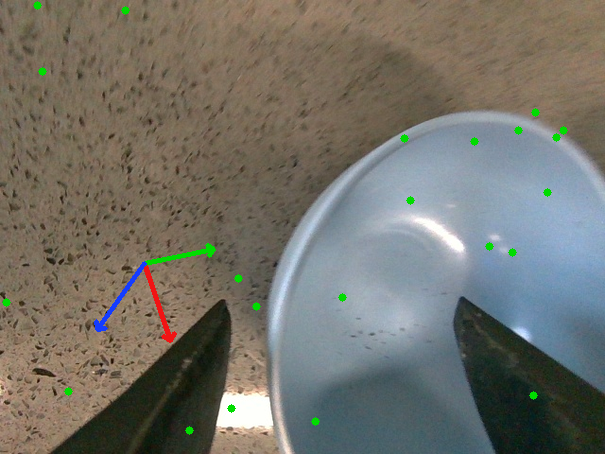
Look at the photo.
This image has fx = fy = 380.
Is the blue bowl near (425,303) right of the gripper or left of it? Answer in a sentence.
In the photo, the blue bowl near (425,303) is found to the right of the gripper.
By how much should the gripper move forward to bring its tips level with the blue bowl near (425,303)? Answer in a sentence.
Along the gripper's pointing direction, the blue bowl near (425,303) lies ahead of the fingertips by 5.0 centimetres.
